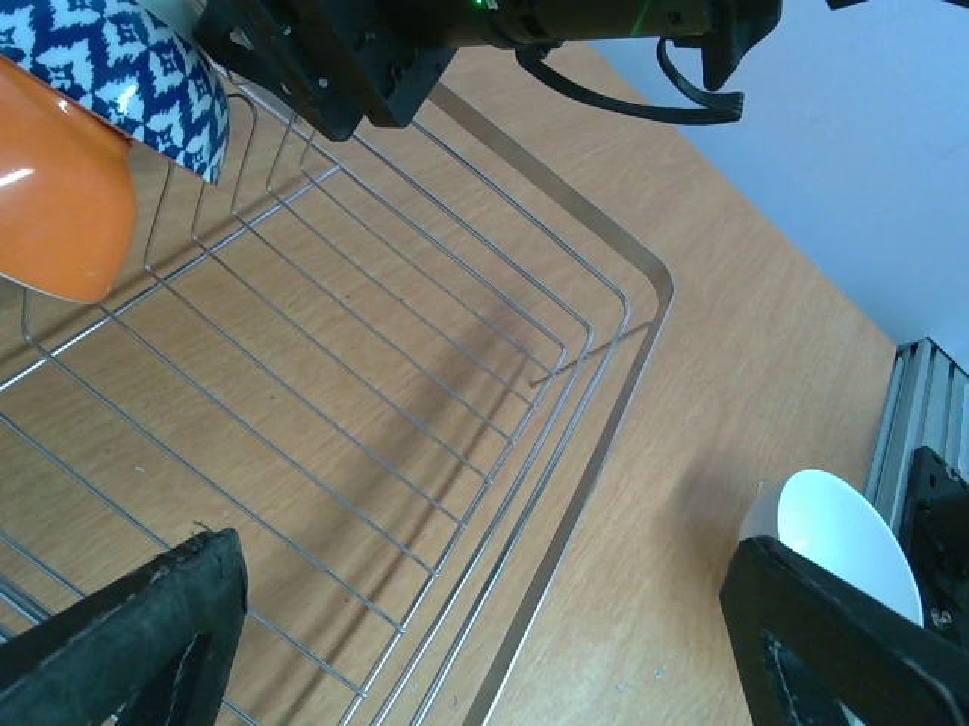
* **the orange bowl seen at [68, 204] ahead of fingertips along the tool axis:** 0.130m
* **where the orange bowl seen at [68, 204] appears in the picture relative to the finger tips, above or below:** Above
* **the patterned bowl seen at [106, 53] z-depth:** 0.200m
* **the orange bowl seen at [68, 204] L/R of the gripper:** Left
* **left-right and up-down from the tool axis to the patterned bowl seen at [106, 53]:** Left: 0.130m, up: 0.078m
